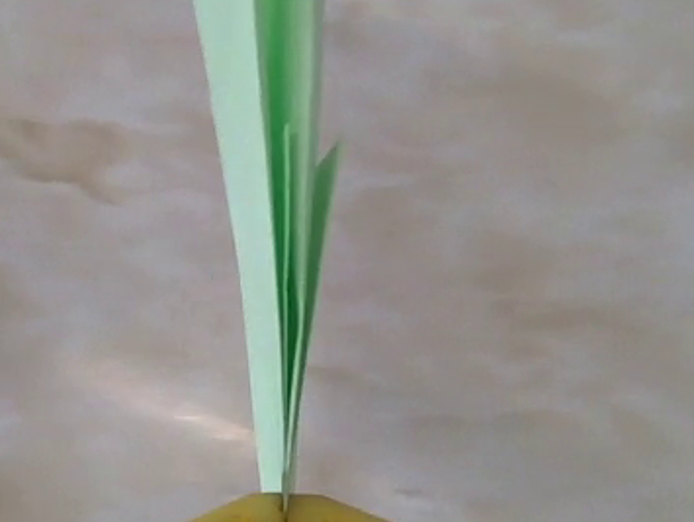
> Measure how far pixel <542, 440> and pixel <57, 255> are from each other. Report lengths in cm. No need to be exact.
16 cm
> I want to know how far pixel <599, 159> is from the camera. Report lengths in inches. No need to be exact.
10 in
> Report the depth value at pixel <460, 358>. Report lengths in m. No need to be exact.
0.24 m
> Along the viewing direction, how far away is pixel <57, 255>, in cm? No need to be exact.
25 cm
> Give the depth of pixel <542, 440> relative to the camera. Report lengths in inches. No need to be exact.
9 in
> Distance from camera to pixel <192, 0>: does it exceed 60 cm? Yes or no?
No
